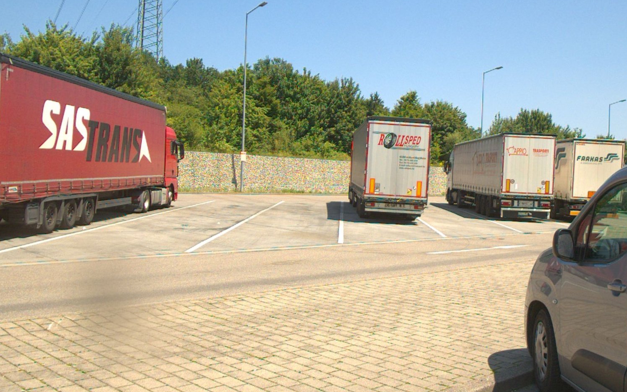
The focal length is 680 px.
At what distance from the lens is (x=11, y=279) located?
10.8 meters

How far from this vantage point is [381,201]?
90.9ft

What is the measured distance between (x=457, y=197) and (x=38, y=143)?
30.7m

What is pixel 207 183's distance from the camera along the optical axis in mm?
47008

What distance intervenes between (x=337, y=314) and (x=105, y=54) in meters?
41.8

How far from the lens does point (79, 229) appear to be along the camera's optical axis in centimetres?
1944

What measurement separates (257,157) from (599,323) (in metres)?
46.7

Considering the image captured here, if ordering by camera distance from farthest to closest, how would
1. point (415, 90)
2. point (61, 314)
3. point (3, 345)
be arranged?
1. point (415, 90)
2. point (61, 314)
3. point (3, 345)

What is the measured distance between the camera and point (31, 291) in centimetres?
957

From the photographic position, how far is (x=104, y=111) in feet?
70.0

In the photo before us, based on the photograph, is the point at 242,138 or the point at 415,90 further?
the point at 415,90

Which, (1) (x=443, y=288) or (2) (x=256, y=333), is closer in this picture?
(2) (x=256, y=333)

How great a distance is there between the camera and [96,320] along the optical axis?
6832mm

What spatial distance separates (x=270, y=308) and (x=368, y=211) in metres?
21.4

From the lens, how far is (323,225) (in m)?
24.3

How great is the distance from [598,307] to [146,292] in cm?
670

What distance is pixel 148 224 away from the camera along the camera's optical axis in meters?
21.9

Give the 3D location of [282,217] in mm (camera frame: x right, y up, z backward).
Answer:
(-1231, -826, -27286)

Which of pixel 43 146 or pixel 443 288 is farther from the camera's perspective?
pixel 43 146

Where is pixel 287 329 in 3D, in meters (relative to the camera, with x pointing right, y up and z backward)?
(-0.25, -1.25, -6.71)

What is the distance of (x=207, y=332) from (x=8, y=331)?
5.76 feet

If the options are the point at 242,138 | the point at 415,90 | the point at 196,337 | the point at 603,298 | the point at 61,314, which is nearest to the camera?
the point at 603,298

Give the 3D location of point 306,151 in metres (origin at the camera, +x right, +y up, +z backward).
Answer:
(-0.58, 3.55, -56.05)
